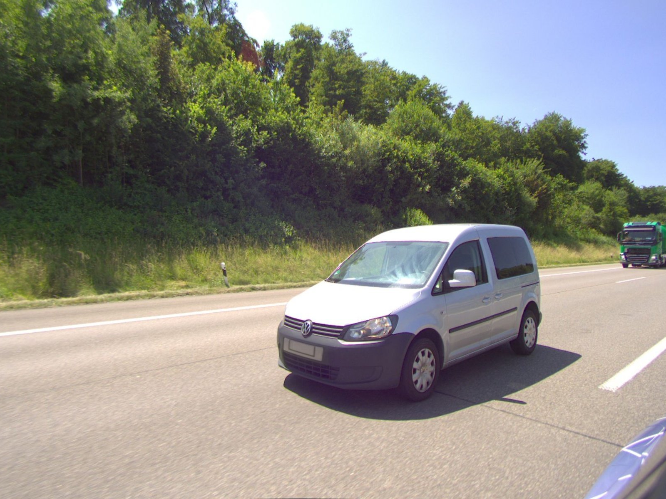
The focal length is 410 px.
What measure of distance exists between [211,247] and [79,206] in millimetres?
5667

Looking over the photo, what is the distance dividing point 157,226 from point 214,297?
6791mm

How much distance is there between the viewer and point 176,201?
66.4ft

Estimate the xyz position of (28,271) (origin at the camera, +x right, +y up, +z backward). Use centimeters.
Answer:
(-965, -66, -1243)

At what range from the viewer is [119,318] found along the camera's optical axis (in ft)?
27.5

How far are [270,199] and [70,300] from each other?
13.8m

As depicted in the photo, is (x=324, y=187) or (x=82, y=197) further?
(x=324, y=187)

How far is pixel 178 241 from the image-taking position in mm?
17578

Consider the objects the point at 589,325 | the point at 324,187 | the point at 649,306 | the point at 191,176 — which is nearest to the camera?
the point at 589,325

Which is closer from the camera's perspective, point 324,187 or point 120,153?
point 120,153

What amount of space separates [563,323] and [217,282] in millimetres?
10541

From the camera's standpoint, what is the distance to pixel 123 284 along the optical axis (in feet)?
45.3

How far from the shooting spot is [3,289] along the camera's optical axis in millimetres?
11279

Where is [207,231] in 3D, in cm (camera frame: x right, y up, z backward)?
(-586, 79, -1892)

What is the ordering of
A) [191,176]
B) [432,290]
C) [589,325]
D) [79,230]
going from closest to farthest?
[432,290]
[589,325]
[79,230]
[191,176]

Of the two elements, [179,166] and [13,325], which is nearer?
[13,325]

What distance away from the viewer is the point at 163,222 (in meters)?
18.0

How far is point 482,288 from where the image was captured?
16.6 ft

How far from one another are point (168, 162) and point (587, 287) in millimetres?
19051

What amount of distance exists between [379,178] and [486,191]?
1516 centimetres

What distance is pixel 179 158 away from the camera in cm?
2059

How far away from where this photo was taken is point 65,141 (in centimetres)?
1686

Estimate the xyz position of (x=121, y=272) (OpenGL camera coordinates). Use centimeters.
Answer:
(-761, -78, -1437)
